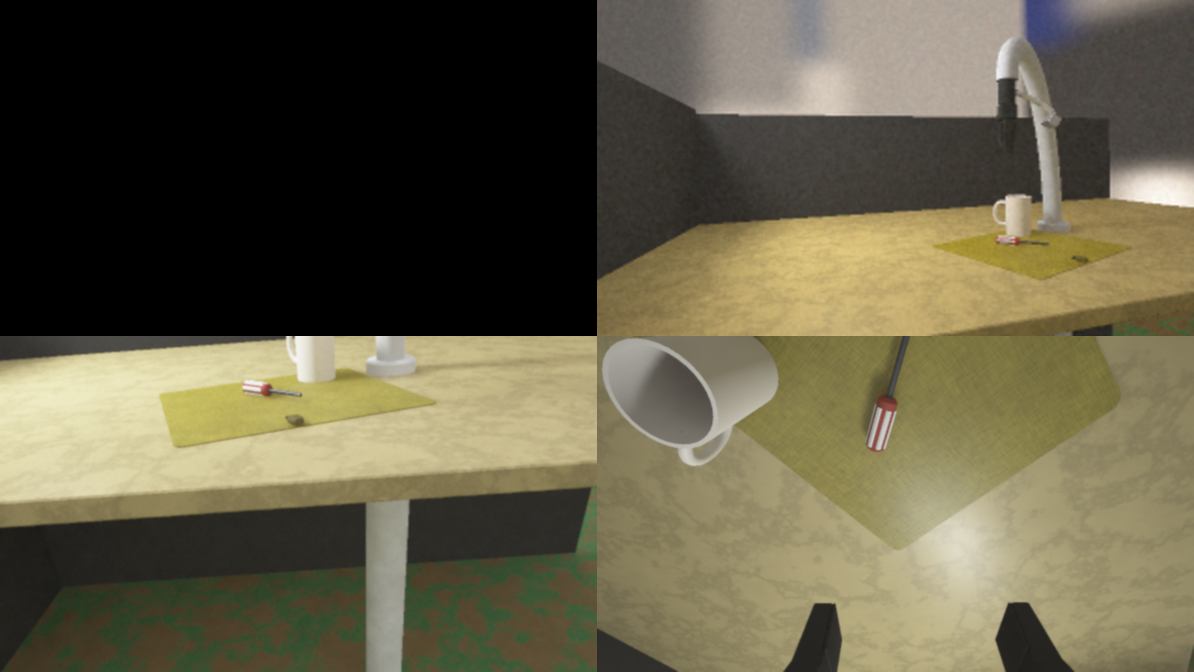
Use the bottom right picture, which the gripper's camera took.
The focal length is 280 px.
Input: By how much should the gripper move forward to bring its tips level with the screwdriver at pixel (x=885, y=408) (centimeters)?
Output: 20.8 cm
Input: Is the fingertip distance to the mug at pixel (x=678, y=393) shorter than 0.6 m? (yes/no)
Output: Yes
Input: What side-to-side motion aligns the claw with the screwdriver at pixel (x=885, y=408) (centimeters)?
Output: 1.7 cm to the left
